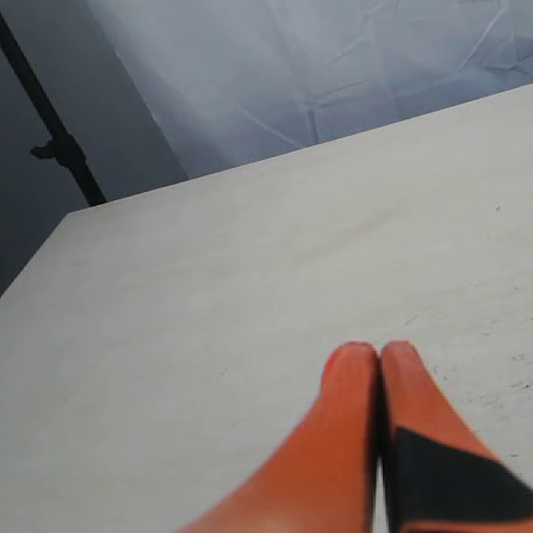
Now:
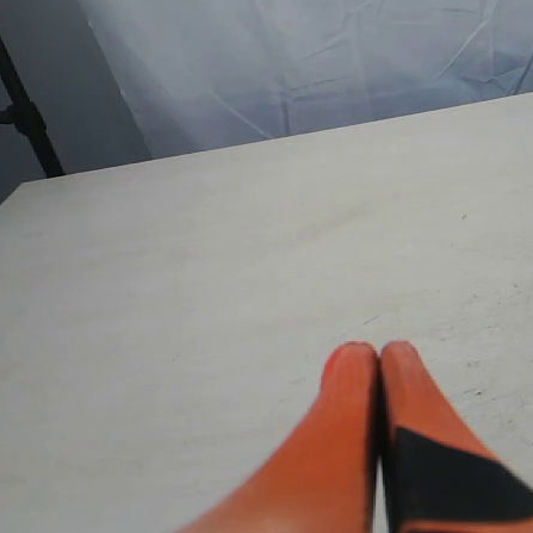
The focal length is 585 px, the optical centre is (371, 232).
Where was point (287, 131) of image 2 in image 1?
[316, 139]
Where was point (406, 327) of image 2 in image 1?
[447, 324]
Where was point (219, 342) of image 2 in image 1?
[265, 353]
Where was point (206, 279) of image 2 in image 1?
[248, 292]
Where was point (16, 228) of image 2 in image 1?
[65, 257]
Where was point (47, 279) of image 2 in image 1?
[97, 304]
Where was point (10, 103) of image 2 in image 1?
[49, 137]
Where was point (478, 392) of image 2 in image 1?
[526, 385]
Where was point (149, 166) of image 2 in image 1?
[185, 186]
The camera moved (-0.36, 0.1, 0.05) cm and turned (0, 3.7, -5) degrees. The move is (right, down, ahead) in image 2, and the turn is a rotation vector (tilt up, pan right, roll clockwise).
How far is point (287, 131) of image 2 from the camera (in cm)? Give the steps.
In image 1: (316, 139)
Lens distortion: small
Without the rotation = (316, 139) rotated by (0, -3.7, 5) degrees = (286, 132)
Disparity in x = 286 − 287 = -1 px, too small to triangulate
Depth ≈ 76.5 cm
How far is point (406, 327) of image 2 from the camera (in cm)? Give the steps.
In image 1: (447, 324)
Lens distortion: small
Without the rotation = (447, 324) rotated by (0, -3.7, 5) degrees = (401, 328)
Disparity in x = 401 − 406 = -5 px, too small to triangulate
Depth ≈ 38.7 cm
